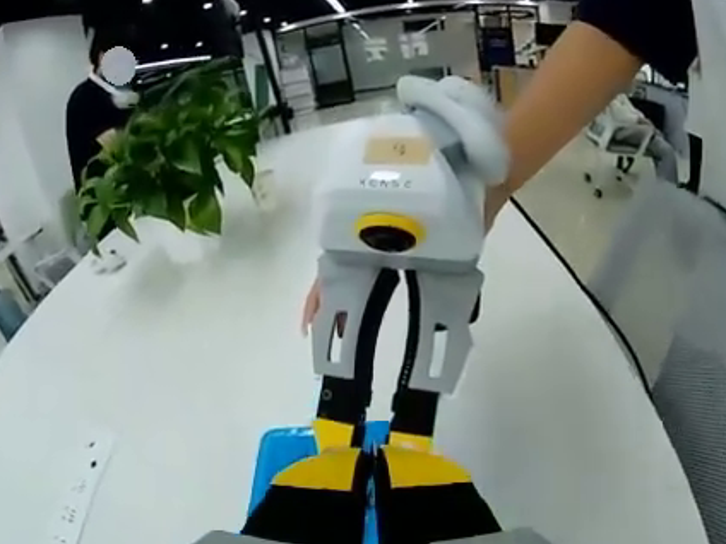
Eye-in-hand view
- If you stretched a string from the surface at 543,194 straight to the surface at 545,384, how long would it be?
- 2577 mm
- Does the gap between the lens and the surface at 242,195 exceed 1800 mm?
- no
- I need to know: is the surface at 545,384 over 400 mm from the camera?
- no
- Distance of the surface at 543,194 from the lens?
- 2468 mm
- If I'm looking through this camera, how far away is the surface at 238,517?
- 238 mm
